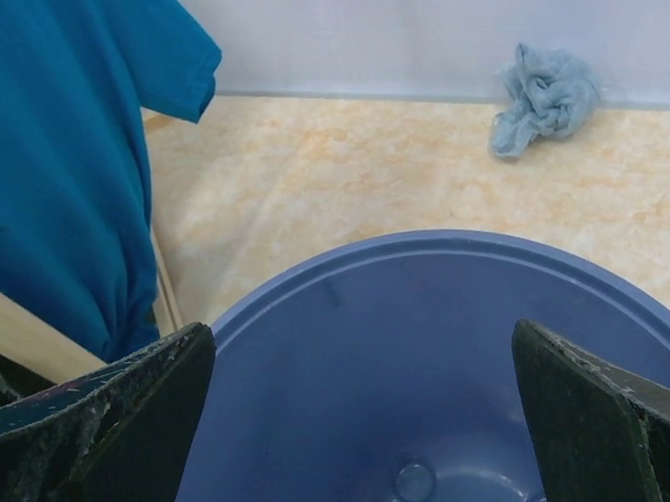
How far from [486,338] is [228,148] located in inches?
23.93

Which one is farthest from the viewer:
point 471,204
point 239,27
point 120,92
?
point 239,27

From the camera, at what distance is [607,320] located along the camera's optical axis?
206mm

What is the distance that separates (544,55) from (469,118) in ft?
0.40

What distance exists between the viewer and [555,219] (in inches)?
21.55

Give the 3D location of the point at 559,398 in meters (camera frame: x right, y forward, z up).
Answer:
(0.051, 0.109, -0.033)

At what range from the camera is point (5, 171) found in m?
0.42

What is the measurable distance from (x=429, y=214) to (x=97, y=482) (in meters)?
0.54

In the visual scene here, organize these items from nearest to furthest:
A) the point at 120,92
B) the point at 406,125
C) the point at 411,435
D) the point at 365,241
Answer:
1. the point at 365,241
2. the point at 411,435
3. the point at 120,92
4. the point at 406,125

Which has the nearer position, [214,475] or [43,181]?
[214,475]

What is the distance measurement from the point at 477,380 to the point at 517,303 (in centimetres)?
9.2

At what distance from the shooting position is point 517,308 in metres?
0.24

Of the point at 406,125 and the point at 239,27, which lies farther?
the point at 239,27

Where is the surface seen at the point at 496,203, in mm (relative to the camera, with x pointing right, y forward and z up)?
(192, 584, 56)

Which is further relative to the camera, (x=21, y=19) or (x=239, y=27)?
(x=239, y=27)

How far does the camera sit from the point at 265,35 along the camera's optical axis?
0.79 metres

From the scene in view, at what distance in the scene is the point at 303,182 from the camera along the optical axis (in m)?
0.70

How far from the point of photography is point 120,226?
0.53 metres

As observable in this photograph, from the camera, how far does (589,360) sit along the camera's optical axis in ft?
0.34

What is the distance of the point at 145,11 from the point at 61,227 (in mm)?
226

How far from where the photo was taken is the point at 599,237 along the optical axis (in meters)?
0.52

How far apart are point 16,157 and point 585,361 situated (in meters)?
0.46

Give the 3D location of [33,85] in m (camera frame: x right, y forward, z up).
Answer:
(-0.244, 0.430, 0.134)
